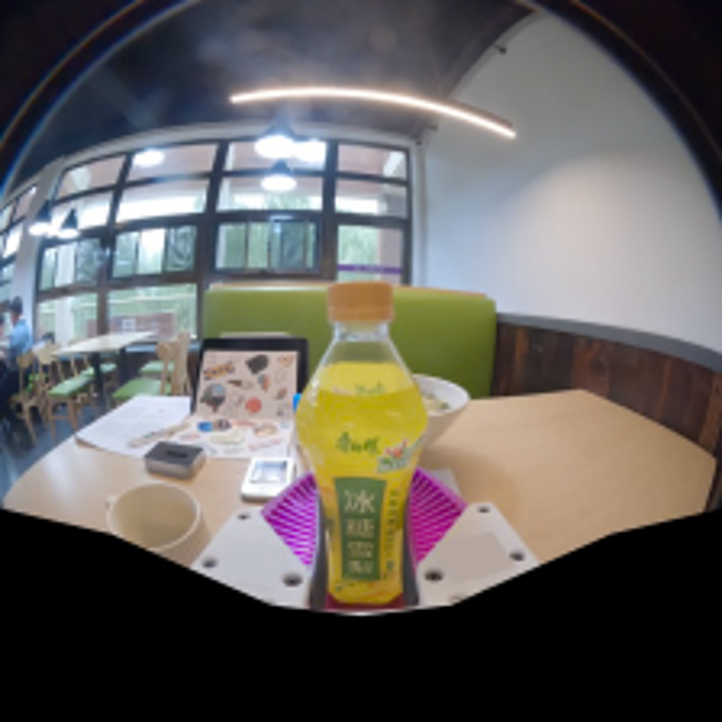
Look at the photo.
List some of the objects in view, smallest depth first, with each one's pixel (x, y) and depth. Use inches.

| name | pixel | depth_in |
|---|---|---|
| small white electronic device | [265, 478] | 12.3 |
| white bowl | [456, 398] | 15.8 |
| green bench seat | [436, 333] | 47.3 |
| white pendant lamp | [275, 143] | 55.7 |
| wooden chair | [165, 385] | 60.4 |
| wooden chair | [153, 369] | 75.4 |
| white pendant lamp | [278, 178] | 76.5 |

